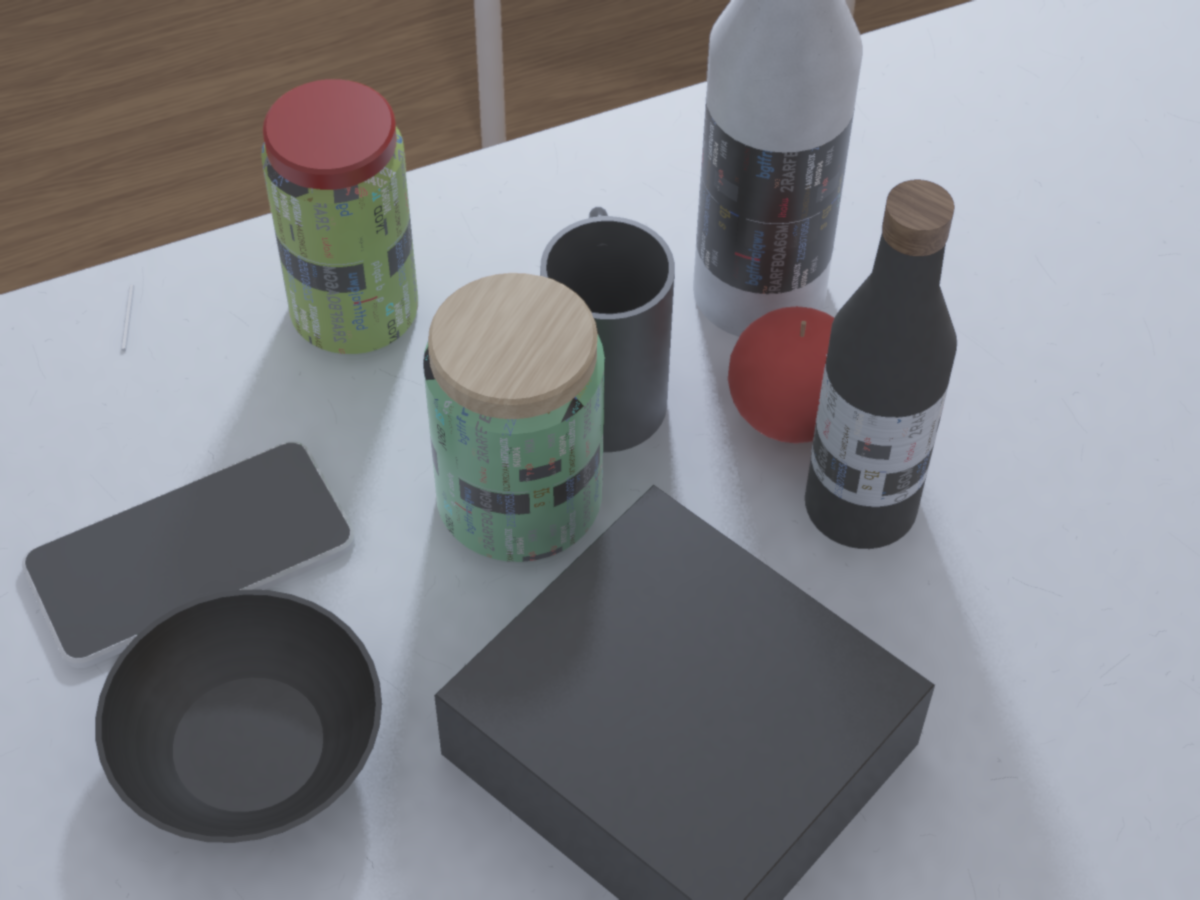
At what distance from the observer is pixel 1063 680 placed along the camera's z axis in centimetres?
102.4

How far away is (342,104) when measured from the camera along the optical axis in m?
1.05

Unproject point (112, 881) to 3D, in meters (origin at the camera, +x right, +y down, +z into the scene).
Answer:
(-0.227, 0.201, 0.958)

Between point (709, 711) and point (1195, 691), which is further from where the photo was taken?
point (1195, 691)

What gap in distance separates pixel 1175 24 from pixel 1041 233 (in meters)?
0.21

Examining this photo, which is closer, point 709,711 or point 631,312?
point 709,711

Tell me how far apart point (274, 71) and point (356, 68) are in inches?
3.90

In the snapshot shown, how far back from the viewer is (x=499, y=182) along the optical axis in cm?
121.6

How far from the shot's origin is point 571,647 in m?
0.96

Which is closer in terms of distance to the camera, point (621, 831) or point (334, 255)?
point (621, 831)

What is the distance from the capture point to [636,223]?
3.435 feet

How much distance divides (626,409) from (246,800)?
27.8 centimetres

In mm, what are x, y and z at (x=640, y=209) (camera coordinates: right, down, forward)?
(24, -141, 1204)

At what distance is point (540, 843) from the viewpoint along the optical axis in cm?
97.1

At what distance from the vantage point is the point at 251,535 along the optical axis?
1.06m

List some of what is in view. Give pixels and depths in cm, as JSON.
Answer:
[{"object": "phone", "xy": [186, 550], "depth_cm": 105.4}, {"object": "box", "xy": [681, 714], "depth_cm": 94.3}]

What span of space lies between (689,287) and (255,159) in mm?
1344

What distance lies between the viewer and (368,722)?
97.4cm
